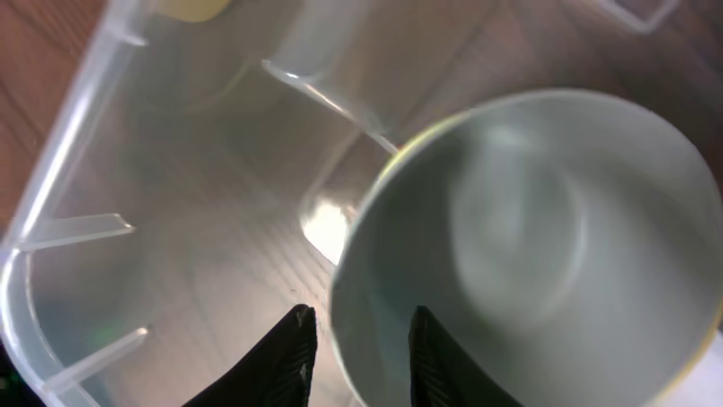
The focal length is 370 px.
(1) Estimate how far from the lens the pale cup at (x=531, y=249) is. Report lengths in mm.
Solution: roughly 162 millimeters
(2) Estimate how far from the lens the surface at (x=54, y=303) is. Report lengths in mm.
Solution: roughly 289 millimeters
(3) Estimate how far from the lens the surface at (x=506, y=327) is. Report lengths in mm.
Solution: roughly 165 millimeters
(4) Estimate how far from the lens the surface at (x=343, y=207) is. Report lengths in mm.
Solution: roughly 204 millimeters
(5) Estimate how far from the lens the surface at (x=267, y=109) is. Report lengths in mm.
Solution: roughly 211 millimeters
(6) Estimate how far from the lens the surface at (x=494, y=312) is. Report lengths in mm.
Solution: roughly 167 millimeters
